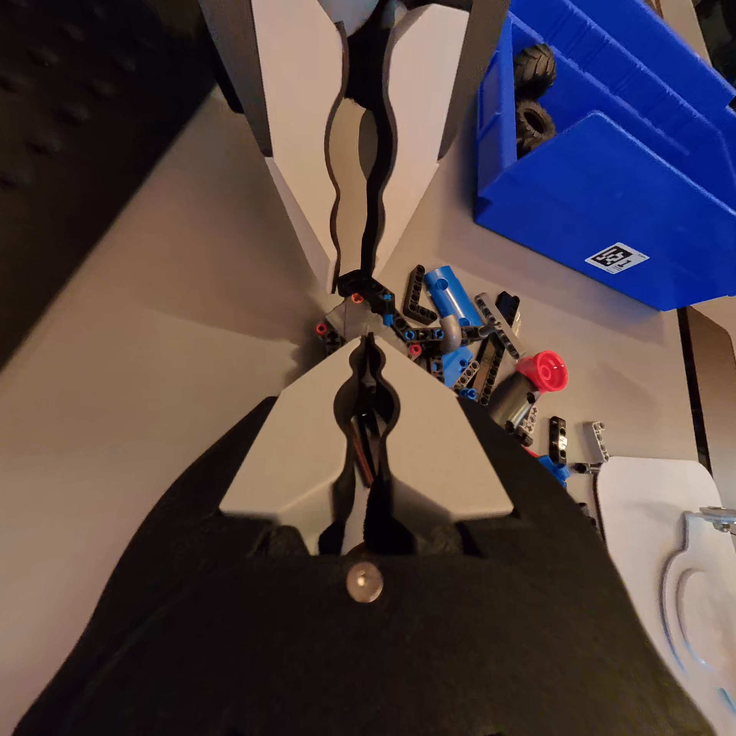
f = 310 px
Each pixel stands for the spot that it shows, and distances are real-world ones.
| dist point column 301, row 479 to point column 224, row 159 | 208 mm |
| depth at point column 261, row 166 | 199 mm |
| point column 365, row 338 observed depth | 131 mm |
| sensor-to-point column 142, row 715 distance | 37 mm |
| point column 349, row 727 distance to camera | 37 mm |
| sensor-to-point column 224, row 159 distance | 190 mm |
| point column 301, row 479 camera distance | 70 mm |
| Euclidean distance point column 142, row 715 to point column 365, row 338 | 111 mm |
